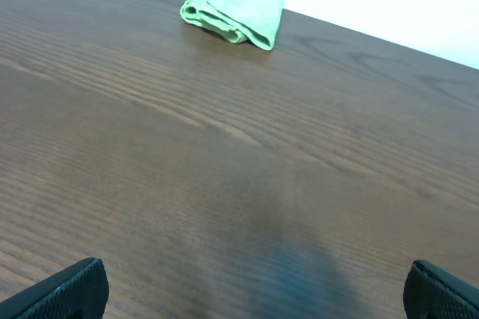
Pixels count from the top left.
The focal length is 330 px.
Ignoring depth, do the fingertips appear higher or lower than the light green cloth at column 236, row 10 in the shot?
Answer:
lower
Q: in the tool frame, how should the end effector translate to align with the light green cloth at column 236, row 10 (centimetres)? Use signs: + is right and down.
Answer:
(-2.3, -6.3)
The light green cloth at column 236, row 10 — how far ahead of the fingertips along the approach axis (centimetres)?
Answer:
40.9
